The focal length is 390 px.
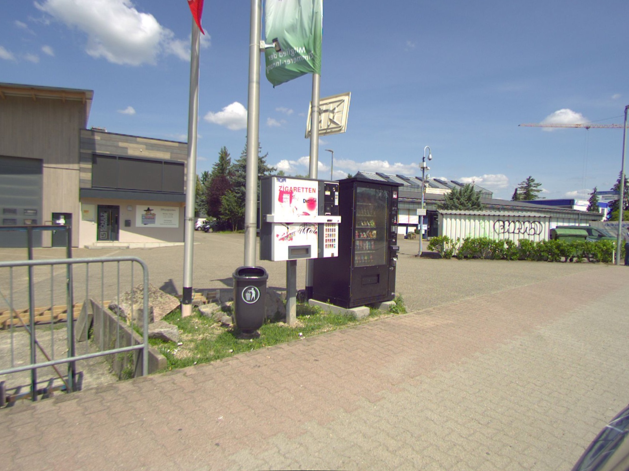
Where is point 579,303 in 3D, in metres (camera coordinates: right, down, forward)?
(4.96, 1.22, 7.46)

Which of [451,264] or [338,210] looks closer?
[338,210]

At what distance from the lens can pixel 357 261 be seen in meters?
6.00

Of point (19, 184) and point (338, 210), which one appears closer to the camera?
point (338, 210)

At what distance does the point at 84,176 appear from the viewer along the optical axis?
2558 centimetres

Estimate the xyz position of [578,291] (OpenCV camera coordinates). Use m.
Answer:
(5.76, 1.17, 8.70)

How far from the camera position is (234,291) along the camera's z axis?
28.4 feet

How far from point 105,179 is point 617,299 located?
27.8 metres

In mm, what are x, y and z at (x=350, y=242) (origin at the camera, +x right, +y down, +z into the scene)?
(541, 105, 5829)

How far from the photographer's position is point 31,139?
23952mm

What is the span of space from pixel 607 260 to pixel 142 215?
27.2 m

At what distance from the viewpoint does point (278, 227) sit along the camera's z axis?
4.81 meters

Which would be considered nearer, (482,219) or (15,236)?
(482,219)

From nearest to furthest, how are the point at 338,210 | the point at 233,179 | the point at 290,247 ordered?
the point at 290,247 → the point at 338,210 → the point at 233,179

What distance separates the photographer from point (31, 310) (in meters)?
7.26

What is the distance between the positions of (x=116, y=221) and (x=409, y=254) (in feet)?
66.0

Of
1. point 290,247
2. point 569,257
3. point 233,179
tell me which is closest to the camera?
point 290,247

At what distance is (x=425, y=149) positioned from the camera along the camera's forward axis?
19.7m

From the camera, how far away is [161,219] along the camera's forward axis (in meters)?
28.6

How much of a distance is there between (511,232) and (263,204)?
52.7 ft

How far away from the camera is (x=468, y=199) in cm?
2991

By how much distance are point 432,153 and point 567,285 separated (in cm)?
1186

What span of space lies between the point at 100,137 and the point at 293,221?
2605cm
